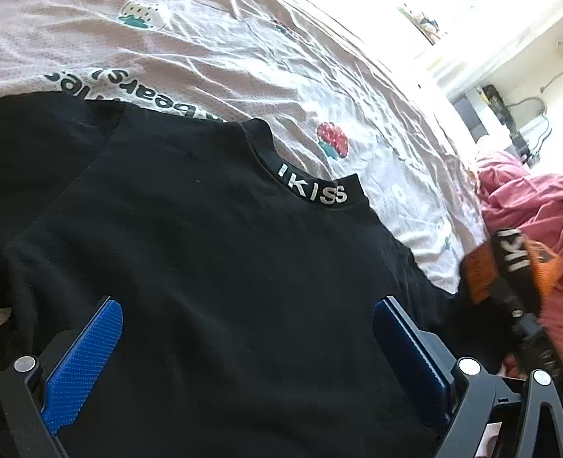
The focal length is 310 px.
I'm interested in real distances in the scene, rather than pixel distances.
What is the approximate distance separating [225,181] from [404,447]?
29.8cm

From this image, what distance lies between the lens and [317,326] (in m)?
0.237

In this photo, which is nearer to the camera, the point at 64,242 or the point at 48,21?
the point at 64,242

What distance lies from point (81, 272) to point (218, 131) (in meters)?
0.160

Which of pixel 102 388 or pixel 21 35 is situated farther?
pixel 21 35

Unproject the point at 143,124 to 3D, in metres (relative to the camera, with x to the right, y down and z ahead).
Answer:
(-0.101, -0.077, 0.200)

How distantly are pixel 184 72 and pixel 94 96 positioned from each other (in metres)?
0.094

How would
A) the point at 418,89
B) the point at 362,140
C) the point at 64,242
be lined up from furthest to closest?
1. the point at 418,89
2. the point at 362,140
3. the point at 64,242

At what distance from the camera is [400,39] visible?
2268 mm

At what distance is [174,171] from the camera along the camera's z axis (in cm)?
20.4

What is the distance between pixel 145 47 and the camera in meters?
0.246

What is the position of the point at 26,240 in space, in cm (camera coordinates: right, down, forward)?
(-12.4, 0.7, 11.2)

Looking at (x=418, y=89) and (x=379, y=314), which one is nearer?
(x=379, y=314)

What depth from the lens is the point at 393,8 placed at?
2.049 m

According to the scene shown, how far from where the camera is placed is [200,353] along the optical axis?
0.540 ft

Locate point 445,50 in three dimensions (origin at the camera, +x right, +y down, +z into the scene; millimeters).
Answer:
(1558, -1576, 2164)

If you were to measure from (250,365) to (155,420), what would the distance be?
0.242 ft

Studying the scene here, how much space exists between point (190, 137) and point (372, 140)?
13.20 inches

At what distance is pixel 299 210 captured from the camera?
27.9 centimetres

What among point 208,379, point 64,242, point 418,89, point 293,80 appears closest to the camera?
point 64,242

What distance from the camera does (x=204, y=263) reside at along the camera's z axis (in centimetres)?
19.6

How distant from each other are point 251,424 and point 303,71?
0.458 meters

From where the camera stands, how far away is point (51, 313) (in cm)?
10.9
